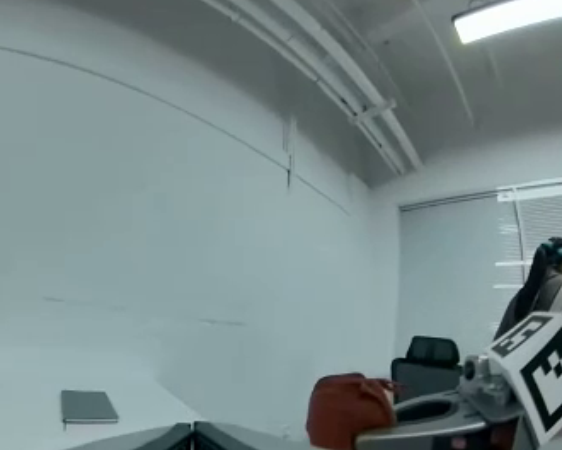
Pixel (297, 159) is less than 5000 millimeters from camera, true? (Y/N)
Y

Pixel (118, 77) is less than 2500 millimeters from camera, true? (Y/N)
Y

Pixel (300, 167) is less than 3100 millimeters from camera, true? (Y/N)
Y

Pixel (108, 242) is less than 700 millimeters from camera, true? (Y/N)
N

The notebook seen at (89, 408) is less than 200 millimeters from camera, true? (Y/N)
N

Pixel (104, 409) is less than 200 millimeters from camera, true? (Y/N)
N

